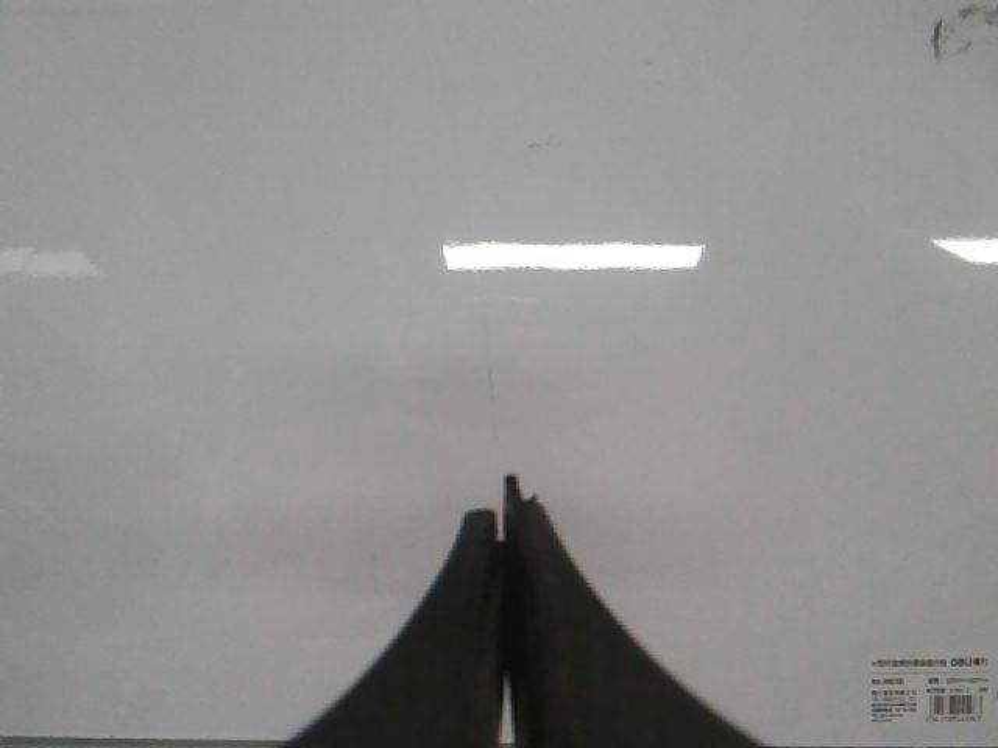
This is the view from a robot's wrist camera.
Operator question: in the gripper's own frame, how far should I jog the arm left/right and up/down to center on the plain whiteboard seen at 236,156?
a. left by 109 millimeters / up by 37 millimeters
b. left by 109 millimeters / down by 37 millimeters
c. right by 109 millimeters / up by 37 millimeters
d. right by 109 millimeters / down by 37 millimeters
a
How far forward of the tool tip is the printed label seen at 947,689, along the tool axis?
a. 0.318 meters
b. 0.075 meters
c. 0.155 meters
c
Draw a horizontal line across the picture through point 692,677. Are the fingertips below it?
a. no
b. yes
a
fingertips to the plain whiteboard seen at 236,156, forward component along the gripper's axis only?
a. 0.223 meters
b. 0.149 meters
a
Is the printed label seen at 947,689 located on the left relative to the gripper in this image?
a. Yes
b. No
b
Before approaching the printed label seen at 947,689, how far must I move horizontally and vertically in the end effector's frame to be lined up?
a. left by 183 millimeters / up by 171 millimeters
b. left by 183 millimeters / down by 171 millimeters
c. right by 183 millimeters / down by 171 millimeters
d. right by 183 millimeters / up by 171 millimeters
c
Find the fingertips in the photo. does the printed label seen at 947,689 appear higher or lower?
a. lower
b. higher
a
